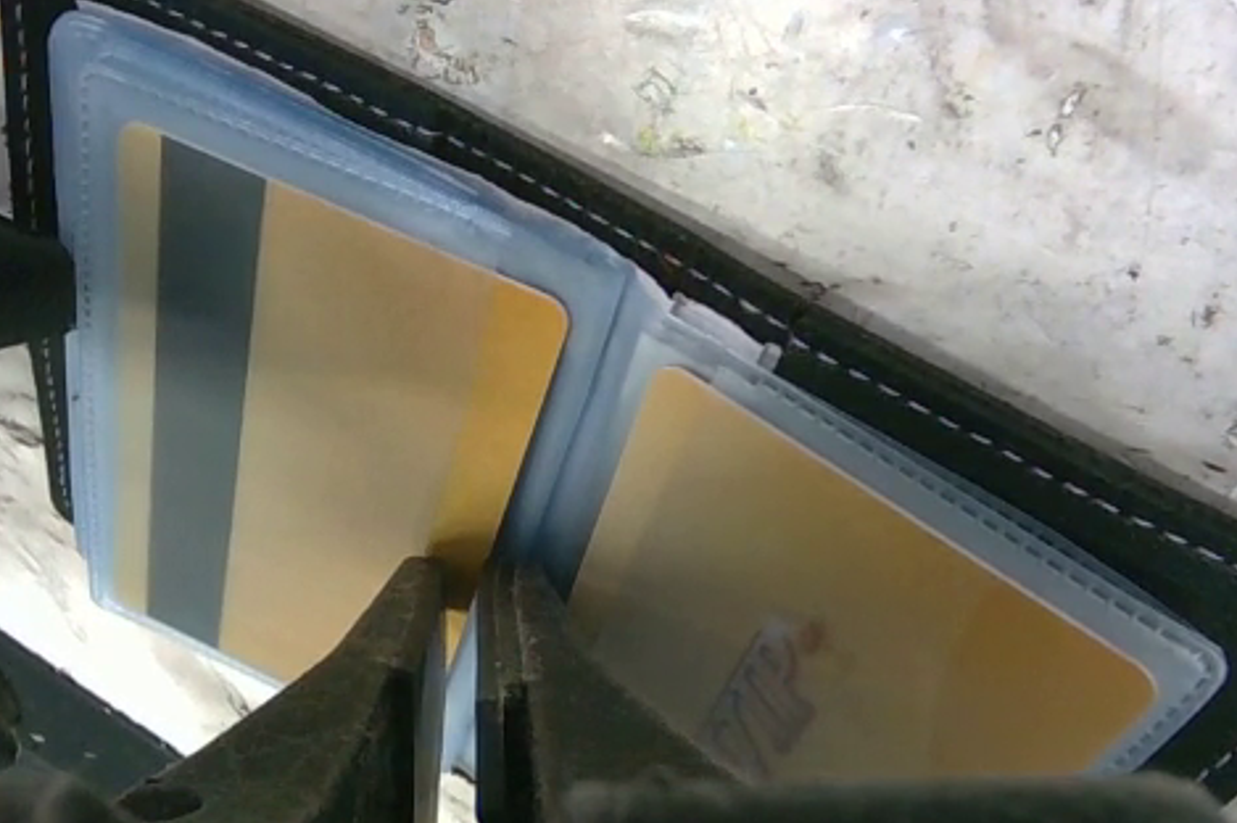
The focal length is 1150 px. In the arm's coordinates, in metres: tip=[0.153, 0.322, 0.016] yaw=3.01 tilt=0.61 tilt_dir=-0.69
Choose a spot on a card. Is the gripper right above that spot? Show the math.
Card: pixel (338, 360)
Where the gripper would land: (495, 555)
Gap right in the picture ≈ -0.015 m
Gap up in the picture ≈ 0.030 m
Picture right, in the arm's axes = (cos(yaw), sin(yaw)) = (cos(3.01), sin(3.01)) = (-0.991, 0.131)
Picture up, in the arm's axes = (-sin(yaw), cos(yaw)) = (-0.131, -0.991)
Move = gap right * picture right + gap up * picture up = -0.015 * (-0.991, 0.131) + 0.030 * (-0.131, -0.991) = (0.011, -0.032) m
Goal = tip + move = (0.153, 0.322) + (0.011, -0.032) = (0.164, 0.290) m
Distance to move = sqrt(0.011^2 + (-0.032)^2) = 0.034 m
Lined up (within 0.02 m)? 0.034 >= 0.02, so no
